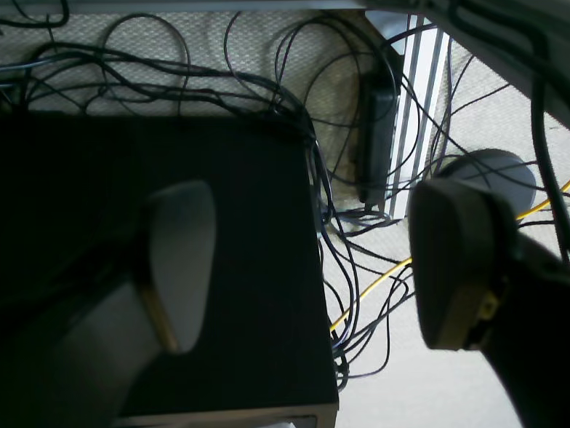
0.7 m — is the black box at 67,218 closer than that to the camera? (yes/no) yes
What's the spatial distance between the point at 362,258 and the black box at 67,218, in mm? I get 484 mm.
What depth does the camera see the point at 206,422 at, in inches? 11.6 in or so.
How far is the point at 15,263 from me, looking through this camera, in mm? 398 mm from the camera.
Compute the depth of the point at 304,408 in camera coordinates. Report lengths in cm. I'd say 29.3 cm.
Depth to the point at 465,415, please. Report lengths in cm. Somewhere near 100.6 cm.
